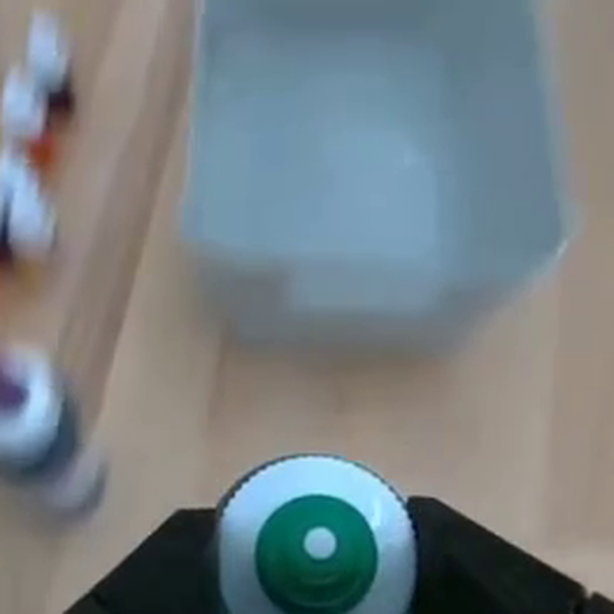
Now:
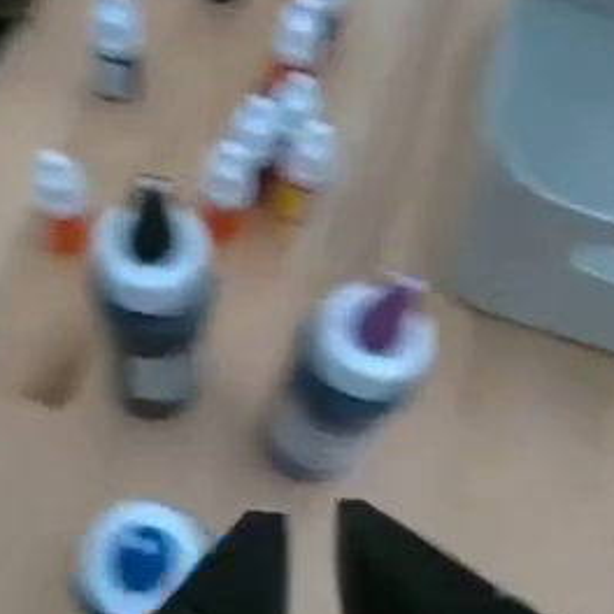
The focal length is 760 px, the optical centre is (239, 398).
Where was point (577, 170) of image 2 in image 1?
[318, 183]
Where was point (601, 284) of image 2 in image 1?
[296, 299]
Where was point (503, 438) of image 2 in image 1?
[251, 449]
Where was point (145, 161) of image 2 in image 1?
out of view
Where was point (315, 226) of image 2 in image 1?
[70, 273]
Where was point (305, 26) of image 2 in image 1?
[21, 98]
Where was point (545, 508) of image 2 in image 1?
hidden
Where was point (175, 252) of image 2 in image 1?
out of view
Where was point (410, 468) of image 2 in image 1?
[163, 491]
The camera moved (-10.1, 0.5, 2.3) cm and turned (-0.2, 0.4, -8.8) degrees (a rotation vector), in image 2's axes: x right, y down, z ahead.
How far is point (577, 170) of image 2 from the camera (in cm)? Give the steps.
Same point in image 1: (318, 183)
Lens distortion: small
Without the rotation = (318, 183) rotated by (0.2, -0.4, 8.8) degrees = (345, 195)
Shift in x = 345 - 577 = -232 px
Pixels from centre = 345 - 239 = 106 px
Depth = (focal length * move right - pixels from centre * move ahead) / shift = (760 * (-10.1) - 106 * 2.3) / (-232) = (-7676 - 243.8) / (-232) = -7919.8 / (-232) = 34.1 cm
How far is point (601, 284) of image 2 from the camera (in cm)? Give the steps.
Same point in image 1: (296, 299)
Lens distortion: small
Without the rotation = (296, 299) rotated by (0.2, -0.4, 8.8) degrees = (305, 306)
Shift in x = 305 - 601 = -296 px
Pixels from centre = 305 - 239 = 66 px
Depth = (focal length * move right - pixels from centre * move ahead) / shift = (760 * (-10.1) - 66 * 2.3) / (-296) = (-7676 - 151.8) / (-296) = -7827.8 / (-296) = 26.4 cm
